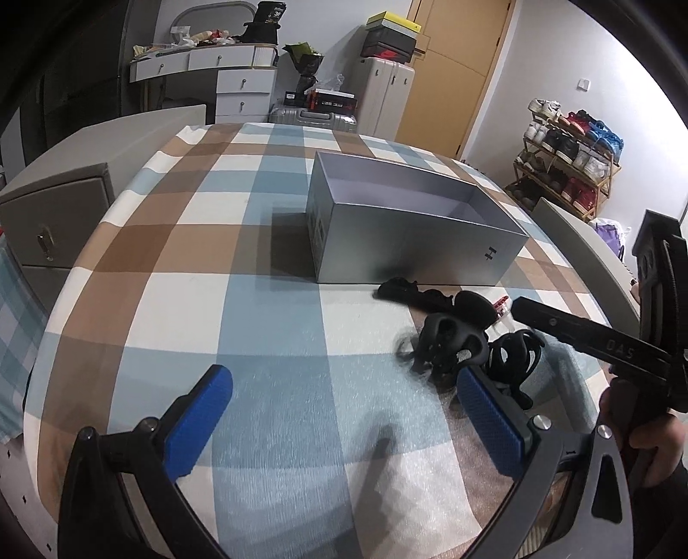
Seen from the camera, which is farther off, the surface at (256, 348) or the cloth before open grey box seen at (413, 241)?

the cloth before open grey box seen at (413, 241)

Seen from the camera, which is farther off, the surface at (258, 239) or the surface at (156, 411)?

the surface at (258, 239)

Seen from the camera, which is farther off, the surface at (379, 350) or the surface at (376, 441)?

the surface at (379, 350)

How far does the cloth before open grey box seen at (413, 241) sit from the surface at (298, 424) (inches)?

5.2 in

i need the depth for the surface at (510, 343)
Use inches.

5.2 in

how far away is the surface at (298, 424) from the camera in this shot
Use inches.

4.7 in

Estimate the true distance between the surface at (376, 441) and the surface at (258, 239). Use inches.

6.7 in

